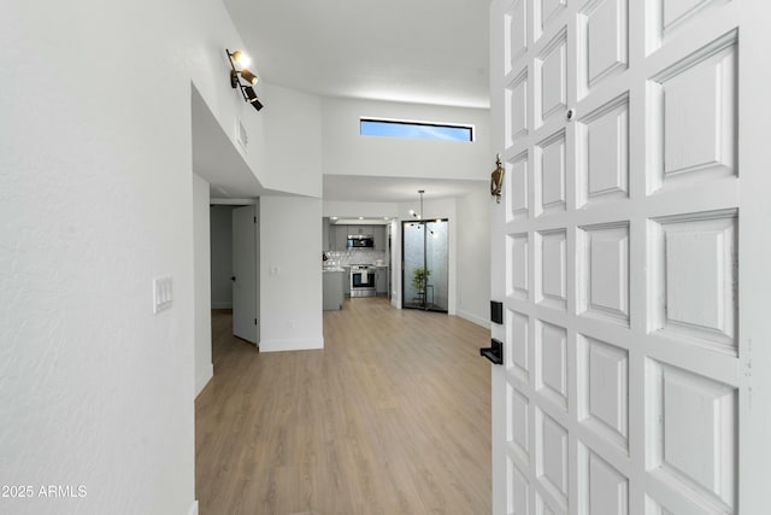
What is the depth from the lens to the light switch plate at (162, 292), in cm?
137.3
